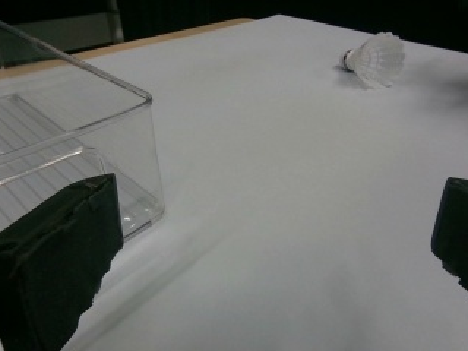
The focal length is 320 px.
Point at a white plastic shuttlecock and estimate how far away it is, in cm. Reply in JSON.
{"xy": [375, 62], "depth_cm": 38.4}
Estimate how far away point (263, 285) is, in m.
0.17
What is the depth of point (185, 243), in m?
0.19
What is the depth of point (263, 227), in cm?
19.9
